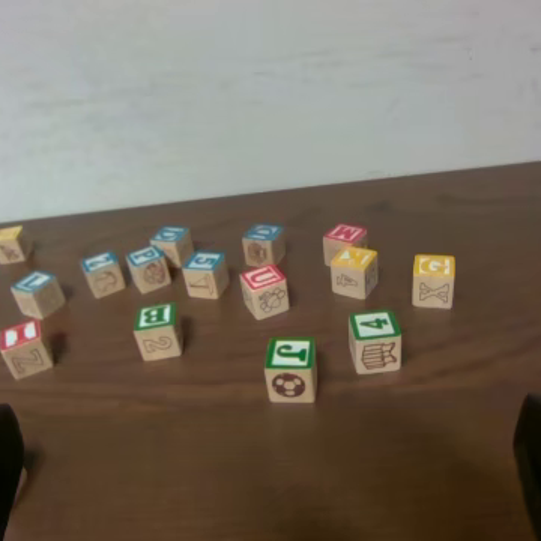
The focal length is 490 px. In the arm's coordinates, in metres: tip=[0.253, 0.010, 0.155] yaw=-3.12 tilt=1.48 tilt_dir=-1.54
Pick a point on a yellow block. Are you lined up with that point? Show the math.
Yellow block: at (432, 265)
Spot straight below the gripper: below the picture
Offset right in the picture ≈ 0.117 m
Offset up in the picture ≈ 0.265 m
Picture right, in the arm's axes = (cos(yaw), sin(yaw)) = (cos(-3.12), sin(-3.12)) = (-1.000, -0.022)
Picture up, in the arm's axes = (-sin(yaw), cos(yaw)) = (0.022, -1.000)
Move = offset right × picture right + offset up × picture up = 0.117 × (-1.000, -0.022) + 0.265 × (0.022, -1.000) = (-0.111, -0.268) m
New position = tip + move = (0.253, 0.010) + (-0.111, -0.268) = (0.142, -0.258) m
Length of the move = √((-0.111)² + (-0.268)²) = 0.290 m
Lined up (within 0.02 m)? 0.290 ≥ 0.02, so no
